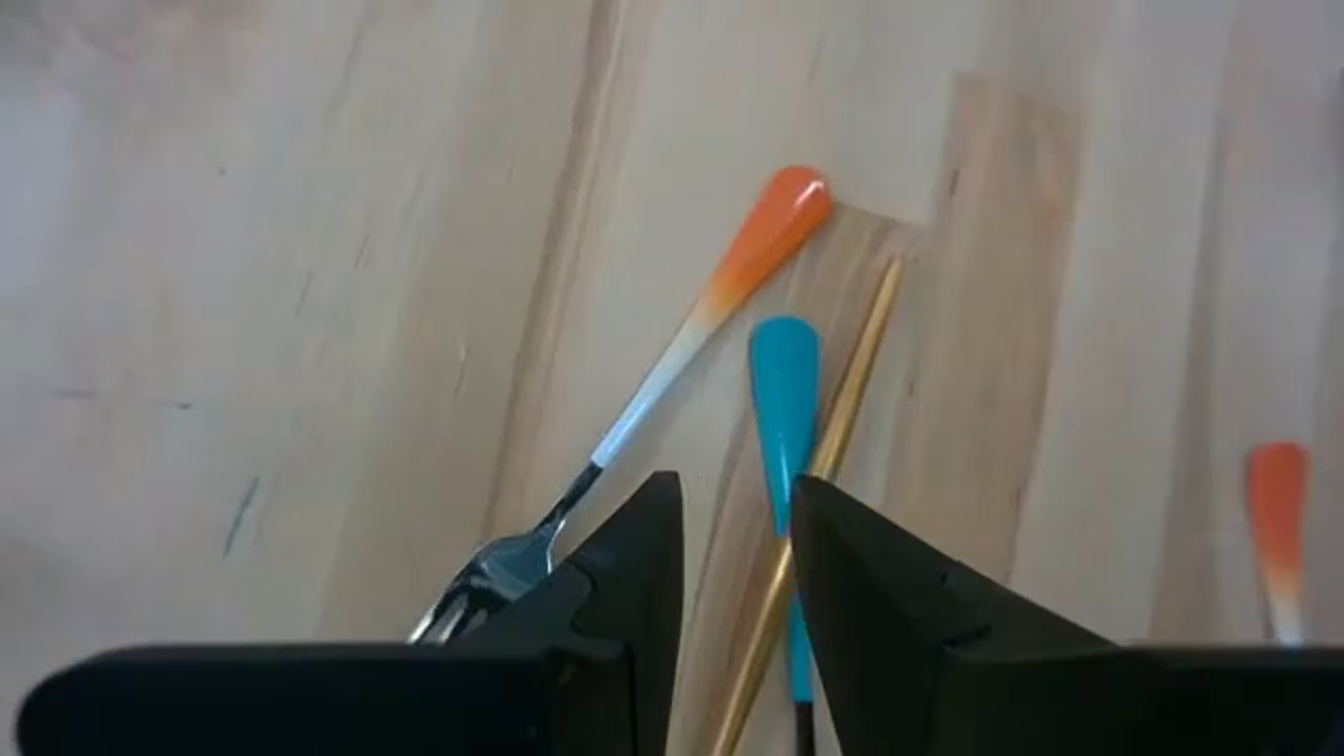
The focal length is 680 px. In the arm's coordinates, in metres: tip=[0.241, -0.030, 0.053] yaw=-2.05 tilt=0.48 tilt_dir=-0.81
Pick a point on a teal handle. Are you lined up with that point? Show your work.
Teal handle: pixel (786, 343)
Where the gripper would land: (677, 486)
Offset right in the image ≈ 0.028 m
Offset up in the image ≈ 0.037 m
Image right, in the arm's axes = (cos(yaw), sin(yaw)) = (cos(-2.05), sin(-2.05)) = (-0.461, -0.887)
Image up, in the arm's axes = (-sin(yaw), cos(yaw)) = (0.887, -0.461)
Move = offset right × image right + offset up × image up = 0.028 × (-0.461, -0.887) + 0.037 × (0.887, -0.461) = (0.020, -0.042) m
New position = tip + move = (0.241, -0.030) + (0.020, -0.042) = (0.261, -0.072) m
Length of the move = √(0.020² + (-0.042)²) = 0.047 m
Lined up (within 0.02 m)? 0.047 ≥ 0.02, so no
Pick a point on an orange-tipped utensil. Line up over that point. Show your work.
Orange-tipped utensil: pixel (511, 563)
Where the gripper would land: (677, 486)
Offset right in the image ≈ -0.040 m
Offset up in the image ≈ -0.018 m
Image right, in the arm's axes = (cos(yaw), sin(yaw)) = (cos(-2.05), sin(-2.05)) = (-0.461, -0.887)
Image up, in the arm's axes = (-sin(yaw), cos(yaw)) = (0.887, -0.461)
Move = offset right × image right + offset up × image up = -0.040 × (-0.461, -0.887) + (-0.018) × (0.887, -0.461) = (0.002, 0.044) m
New position = tip + move = (0.241, -0.030) + (0.002, 0.044) = (0.243, 0.014) m
Length of the move = √(0.002² + 0.044²) = 0.044 m
Lined up before the move (within 0.02 m)? 0.044 ≥ 0.02, so no
